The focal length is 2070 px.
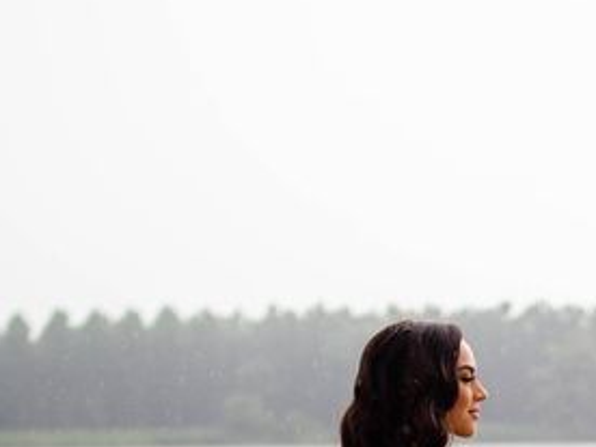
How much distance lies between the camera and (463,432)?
13.1 ft

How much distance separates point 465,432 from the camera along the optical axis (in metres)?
3.99

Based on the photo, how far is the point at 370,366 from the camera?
3.97 m

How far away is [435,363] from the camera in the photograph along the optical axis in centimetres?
398

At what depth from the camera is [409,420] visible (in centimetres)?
398
